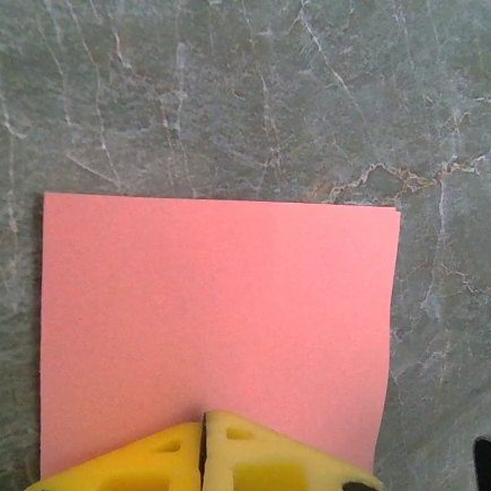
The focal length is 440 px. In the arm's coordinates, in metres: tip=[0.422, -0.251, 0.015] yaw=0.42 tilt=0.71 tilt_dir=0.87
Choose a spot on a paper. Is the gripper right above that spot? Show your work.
Paper: pixel (184, 309)
Spot straight below the gripper: (206, 433)
Gap right in the image ≈ -0.005 m
Gap up in the image ≈ 0.028 m
Image right, in the arm's axes = (cos(yaw), sin(yaw)) = (cos(0.42), sin(0.42)) = (0.913, 0.408)
Image up, in the arm's axes = (-sin(yaw), cos(yaw)) = (-0.408, 0.913)
Move = gap right * image right + gap up * image up = -0.005 * (0.913, 0.408) + 0.028 * (-0.408, 0.913) = (-0.016, 0.024) m
Target = tip + move = (0.422, -0.251) + (-0.016, 0.024) = (0.406, -0.227) m
Distance to move = sqrt((-0.016)^2 + 0.024^2) = 0.029 m
Lined up (within 0.02 m)? 0.029 >= 0.02, so no
